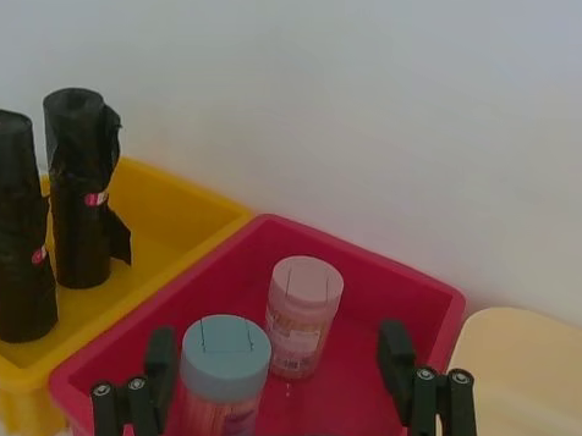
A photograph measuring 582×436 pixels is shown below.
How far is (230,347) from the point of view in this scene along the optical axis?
259mm

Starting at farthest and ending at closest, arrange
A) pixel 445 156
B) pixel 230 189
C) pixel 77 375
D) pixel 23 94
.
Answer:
1. pixel 23 94
2. pixel 230 189
3. pixel 445 156
4. pixel 77 375

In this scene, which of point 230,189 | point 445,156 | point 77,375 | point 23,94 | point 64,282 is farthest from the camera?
point 23,94

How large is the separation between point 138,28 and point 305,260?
26.5 cm

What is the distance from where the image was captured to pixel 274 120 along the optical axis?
404 mm

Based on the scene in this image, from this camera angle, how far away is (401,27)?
331mm

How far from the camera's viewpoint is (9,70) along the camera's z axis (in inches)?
20.86

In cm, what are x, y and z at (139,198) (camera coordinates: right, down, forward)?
(-14.8, -1.9, 46.4)

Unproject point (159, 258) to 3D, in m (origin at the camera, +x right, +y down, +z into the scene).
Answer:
(-0.125, 0.038, 0.448)

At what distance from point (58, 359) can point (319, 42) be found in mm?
277

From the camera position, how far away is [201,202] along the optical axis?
1.419ft

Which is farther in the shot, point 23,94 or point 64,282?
point 23,94

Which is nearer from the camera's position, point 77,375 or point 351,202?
point 77,375

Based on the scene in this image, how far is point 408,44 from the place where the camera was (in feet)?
1.092

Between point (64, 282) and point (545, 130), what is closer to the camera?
point (545, 130)

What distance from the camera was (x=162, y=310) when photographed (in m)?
0.301

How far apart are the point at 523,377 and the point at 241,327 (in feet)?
0.726

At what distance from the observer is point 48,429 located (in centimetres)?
27.1

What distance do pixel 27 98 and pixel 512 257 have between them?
0.522 meters

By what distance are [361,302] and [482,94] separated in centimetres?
18.3

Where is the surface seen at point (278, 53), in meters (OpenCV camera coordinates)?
(-0.011, -0.129, 0.380)

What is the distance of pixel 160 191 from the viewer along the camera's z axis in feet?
1.478

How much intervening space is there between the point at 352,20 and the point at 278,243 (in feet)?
0.610
